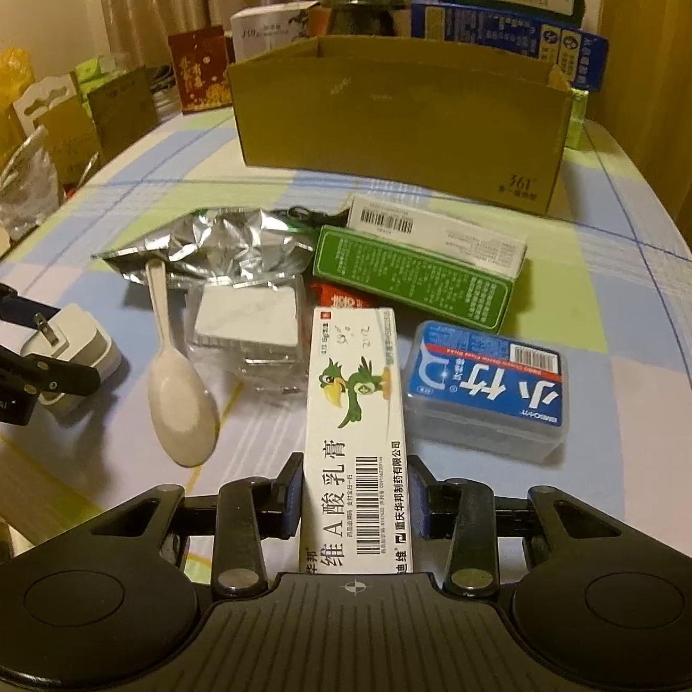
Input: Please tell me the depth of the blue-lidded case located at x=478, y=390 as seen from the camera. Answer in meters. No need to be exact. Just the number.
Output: 0.18
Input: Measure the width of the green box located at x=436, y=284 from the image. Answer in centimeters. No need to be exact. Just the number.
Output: 3
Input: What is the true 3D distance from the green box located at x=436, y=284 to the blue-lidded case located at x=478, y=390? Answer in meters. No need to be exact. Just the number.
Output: 0.06
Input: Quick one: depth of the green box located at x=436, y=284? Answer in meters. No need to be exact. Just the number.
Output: 0.21
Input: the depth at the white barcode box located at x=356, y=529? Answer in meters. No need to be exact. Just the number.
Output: 0.13
